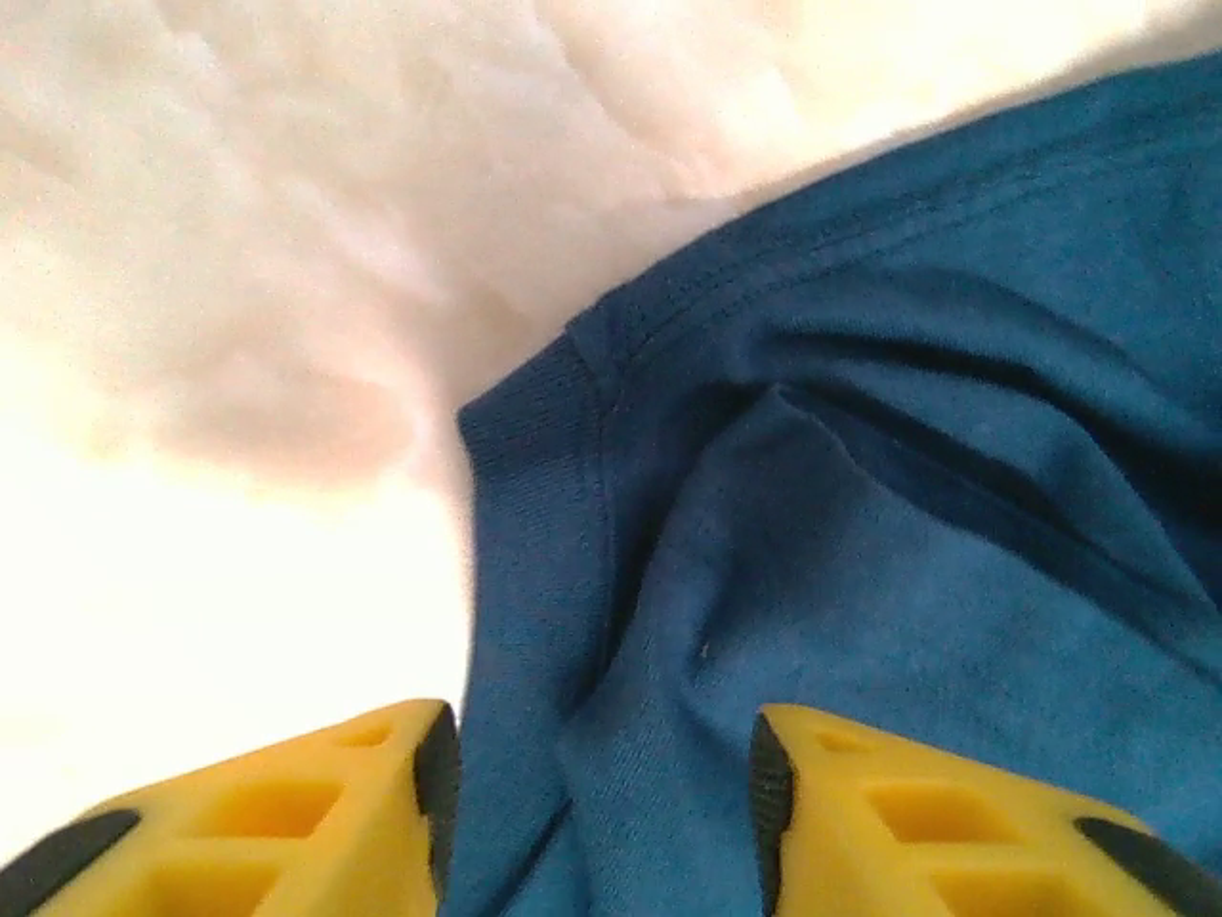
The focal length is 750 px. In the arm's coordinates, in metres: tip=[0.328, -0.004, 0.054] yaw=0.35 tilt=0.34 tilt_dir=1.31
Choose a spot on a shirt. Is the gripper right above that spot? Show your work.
Shirt: at (917, 476)
Where the gripper would land: (558, 618)
Offset right in the image ≈ 0.061 m
Offset up in the image ≈ 0.026 m
Image right, in the arm's axes = (cos(yaw), sin(yaw)) = (cos(0.35), sin(0.35)) = (0.939, 0.343)
Image up, in the arm's axes = (-sin(yaw), cos(yaw)) = (-0.343, 0.939)
Move = offset right * image right + offset up * image up = 0.061 * (0.939, 0.343) + 0.026 * (-0.343, 0.939) = (0.048, 0.045) m
New position = tip + move = (0.328, -0.004) + (0.048, 0.045) = (0.376, 0.041) m
Distance to move = sqrt(0.048^2 + 0.045^2) = 0.066 m
Lined up (within 0.02 m)? 0.066 >= 0.02, so no
